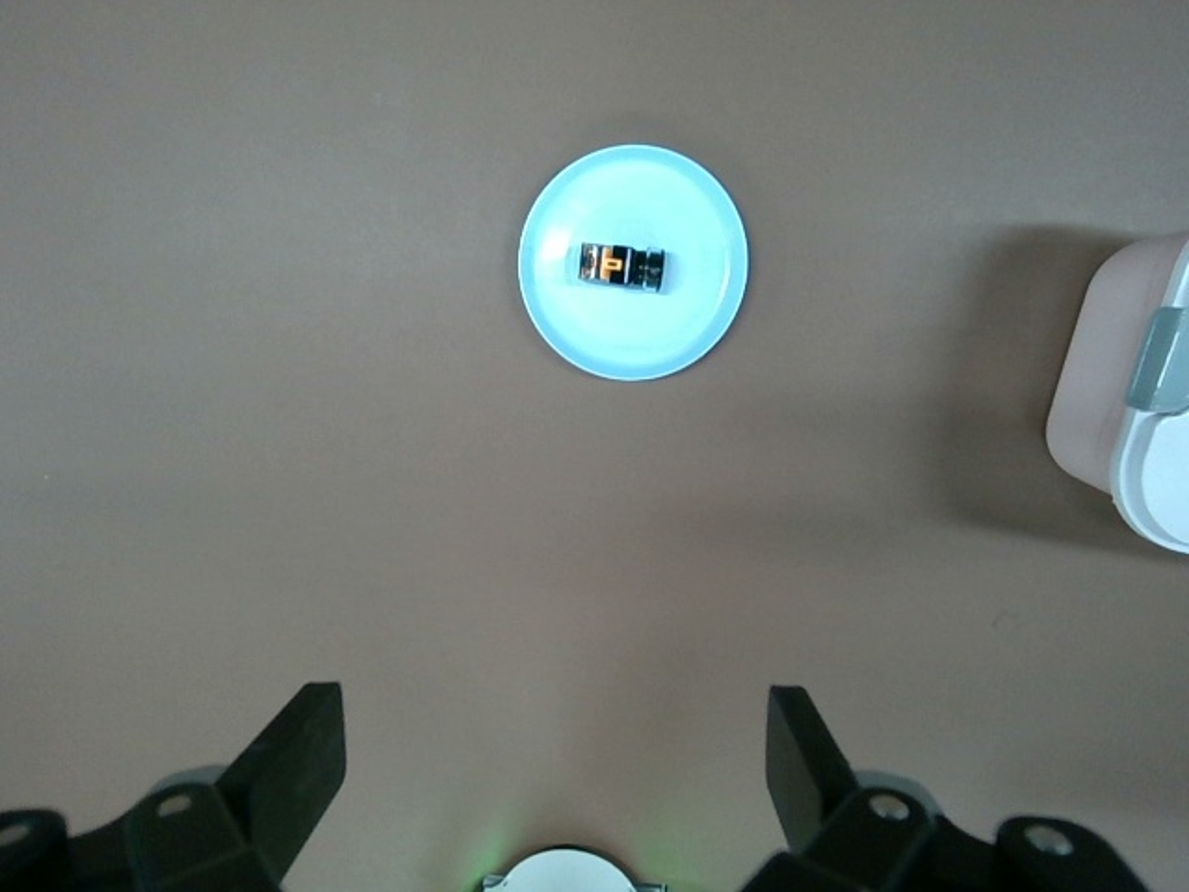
Prompt: I'm about to grab the blue plate. How wide is it, in cm? Leave out the unit.
Response: 18.5

Prompt: Which is the more distant of the blue plate and the box?
Response: blue plate

Prompt: Could you tell me how far apart the switch seen at x=623, y=264 and the blue plate seen at x=697, y=307 really are, in cm? Leave out the unit.
Response: 7.4

